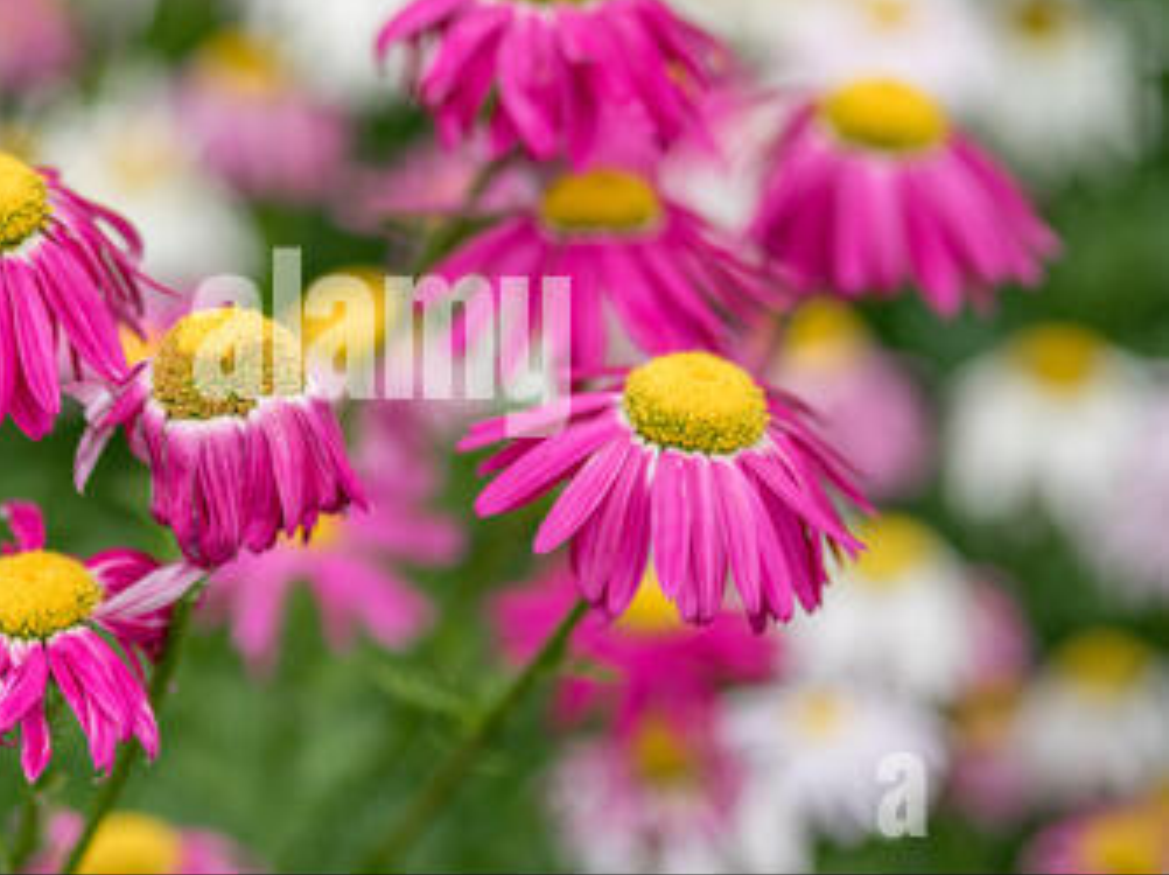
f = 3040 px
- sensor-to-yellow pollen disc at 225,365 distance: 374 millimetres.
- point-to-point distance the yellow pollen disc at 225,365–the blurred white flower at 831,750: 284 millimetres.
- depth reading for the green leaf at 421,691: 431 millimetres.
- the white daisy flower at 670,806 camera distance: 570 millimetres.
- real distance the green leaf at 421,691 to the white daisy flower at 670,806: 152 millimetres.
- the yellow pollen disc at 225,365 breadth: 18 millimetres.
